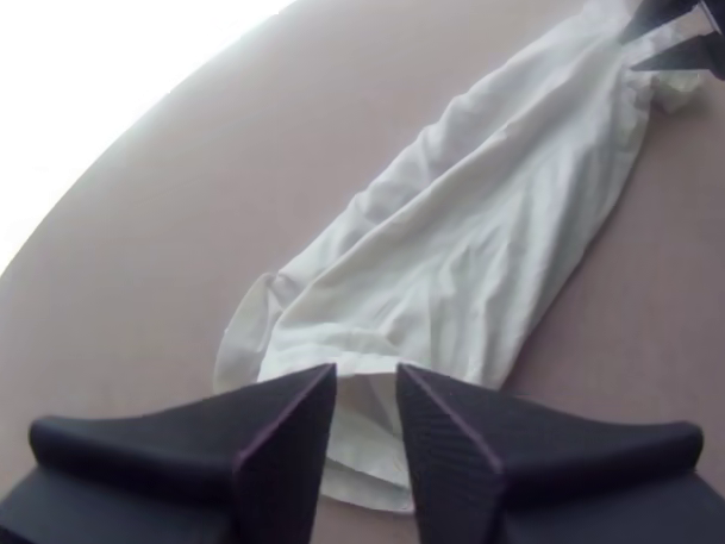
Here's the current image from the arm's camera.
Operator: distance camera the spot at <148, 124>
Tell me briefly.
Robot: About 34.2 cm from the camera.
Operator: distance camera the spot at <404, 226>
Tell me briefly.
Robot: About 25.6 cm from the camera.
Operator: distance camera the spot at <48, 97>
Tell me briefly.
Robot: About 33.6 cm from the camera.
